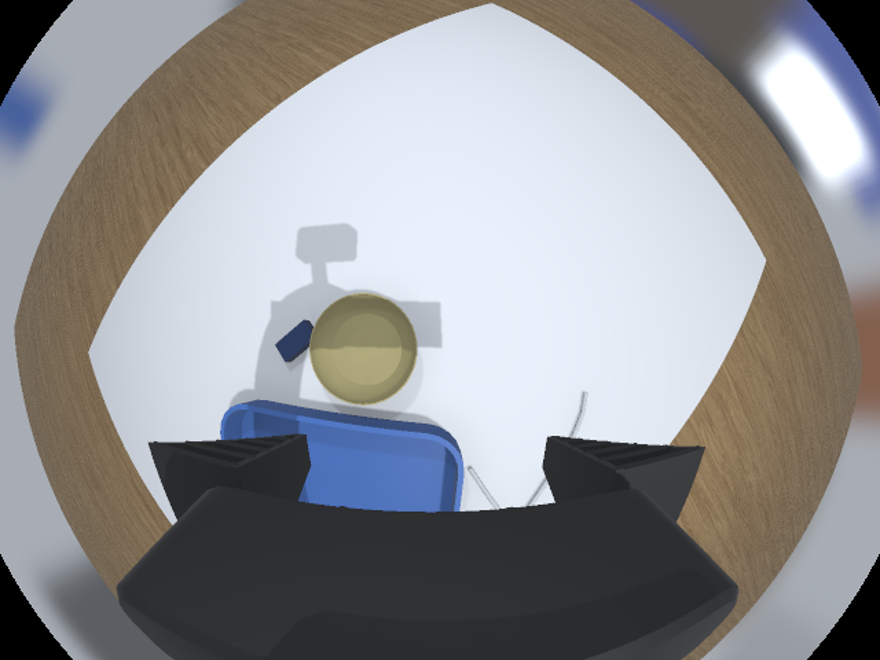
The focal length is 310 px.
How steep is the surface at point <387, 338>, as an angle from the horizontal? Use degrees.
0
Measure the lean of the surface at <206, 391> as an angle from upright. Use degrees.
90
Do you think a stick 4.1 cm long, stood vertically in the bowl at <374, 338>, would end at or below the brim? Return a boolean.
False
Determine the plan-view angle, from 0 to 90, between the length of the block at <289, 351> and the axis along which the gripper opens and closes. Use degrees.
38
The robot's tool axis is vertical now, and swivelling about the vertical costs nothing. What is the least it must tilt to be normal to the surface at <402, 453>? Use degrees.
0
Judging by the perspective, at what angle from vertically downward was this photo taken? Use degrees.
4
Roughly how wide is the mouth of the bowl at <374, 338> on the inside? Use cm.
10.3
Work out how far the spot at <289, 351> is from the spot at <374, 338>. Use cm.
9.3
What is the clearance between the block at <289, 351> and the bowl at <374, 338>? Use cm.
0.6
